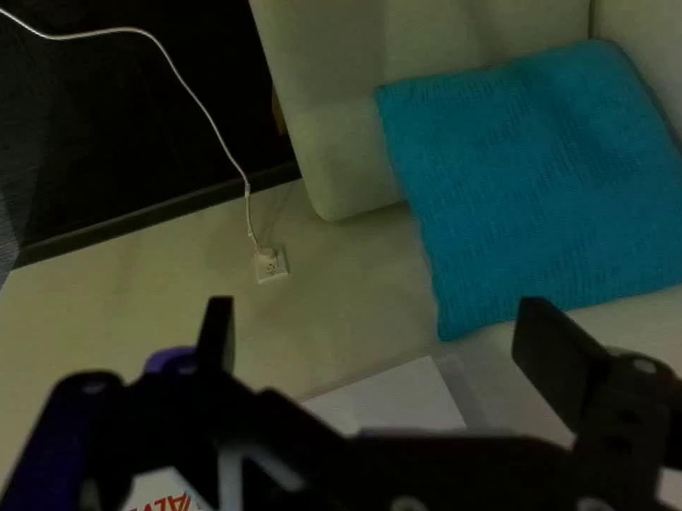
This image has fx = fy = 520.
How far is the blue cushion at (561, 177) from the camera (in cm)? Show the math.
Actual span ~ 44.5 cm
Edges: (414, 213), (677, 149)
Span in the image = sqrt((677 - 414)**2 + (213 - 149)**2) = 271 px
Distance from the camera = focal length * actual span / span in the image = 520 * 44.5 / 271 = 85.4 cm
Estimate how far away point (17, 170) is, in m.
1.350
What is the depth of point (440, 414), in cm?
70.8
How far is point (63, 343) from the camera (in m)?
1.093
